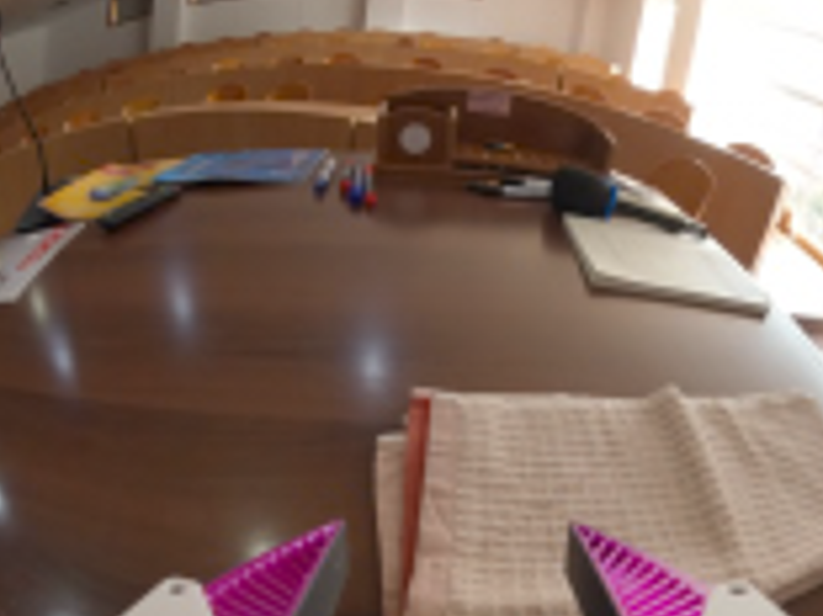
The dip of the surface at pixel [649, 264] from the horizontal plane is 0 degrees.
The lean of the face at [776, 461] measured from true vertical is 89 degrees.
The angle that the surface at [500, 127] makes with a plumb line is 8 degrees.
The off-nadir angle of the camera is 57 degrees.
